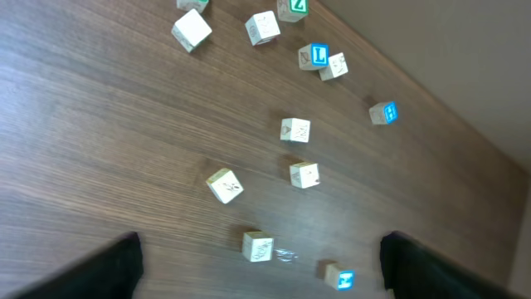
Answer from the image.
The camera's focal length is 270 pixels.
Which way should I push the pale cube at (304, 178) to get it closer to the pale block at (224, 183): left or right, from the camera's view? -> left
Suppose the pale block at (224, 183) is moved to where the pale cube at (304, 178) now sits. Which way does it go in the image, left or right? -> right
